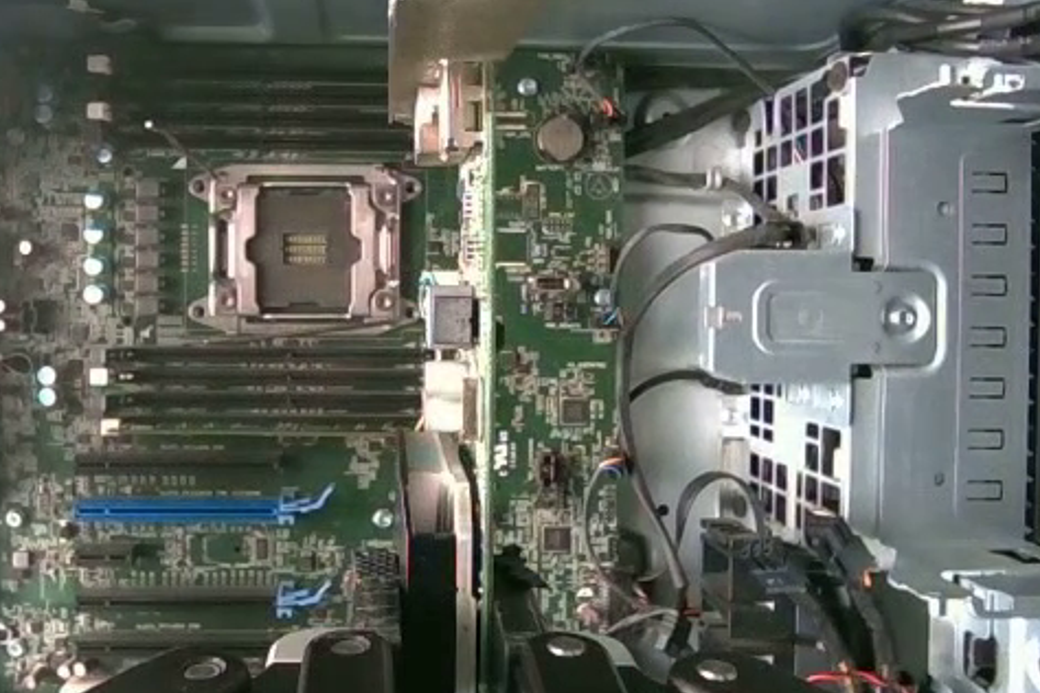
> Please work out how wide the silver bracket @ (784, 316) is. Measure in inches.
roughly 1.9 inches
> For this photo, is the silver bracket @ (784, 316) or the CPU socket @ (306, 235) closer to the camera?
the silver bracket
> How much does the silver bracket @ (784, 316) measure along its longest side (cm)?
roughly 8.7 centimetres
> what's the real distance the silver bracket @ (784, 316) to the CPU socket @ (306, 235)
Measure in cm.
roughly 19.9 centimetres
